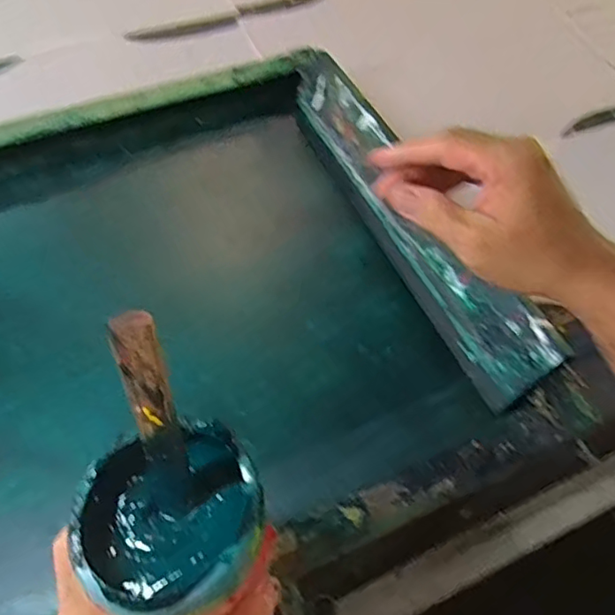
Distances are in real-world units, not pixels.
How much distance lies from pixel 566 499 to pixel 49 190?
731 millimetres

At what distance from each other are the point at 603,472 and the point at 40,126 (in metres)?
0.805

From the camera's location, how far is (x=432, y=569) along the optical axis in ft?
1.719

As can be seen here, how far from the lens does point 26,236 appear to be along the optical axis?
722 mm

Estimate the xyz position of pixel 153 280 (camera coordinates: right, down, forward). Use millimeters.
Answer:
(-188, -33, 688)

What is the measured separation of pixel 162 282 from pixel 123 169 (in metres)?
0.210

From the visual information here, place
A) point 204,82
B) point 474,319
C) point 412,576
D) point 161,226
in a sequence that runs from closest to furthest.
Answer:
point 412,576, point 474,319, point 161,226, point 204,82

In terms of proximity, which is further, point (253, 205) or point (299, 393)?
point (253, 205)

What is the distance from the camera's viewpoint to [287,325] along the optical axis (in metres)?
0.654

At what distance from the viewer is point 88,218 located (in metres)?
0.740

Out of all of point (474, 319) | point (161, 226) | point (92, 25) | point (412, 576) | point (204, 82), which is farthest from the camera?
point (92, 25)

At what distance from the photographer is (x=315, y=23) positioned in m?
1.030

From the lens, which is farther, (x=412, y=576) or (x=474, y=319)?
(x=474, y=319)

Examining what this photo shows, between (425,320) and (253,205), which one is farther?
(253,205)

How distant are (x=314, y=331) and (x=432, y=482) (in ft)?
0.717

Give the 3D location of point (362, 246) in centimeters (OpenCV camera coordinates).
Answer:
(6.8, -7.5, 69.8)

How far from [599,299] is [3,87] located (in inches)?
36.86

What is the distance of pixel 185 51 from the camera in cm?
93.8

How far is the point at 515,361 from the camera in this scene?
551 mm

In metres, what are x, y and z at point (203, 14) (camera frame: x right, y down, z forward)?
(-0.185, -0.523, 1.007)

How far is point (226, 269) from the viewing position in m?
0.704

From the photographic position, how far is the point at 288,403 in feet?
1.957

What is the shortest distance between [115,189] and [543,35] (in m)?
0.800
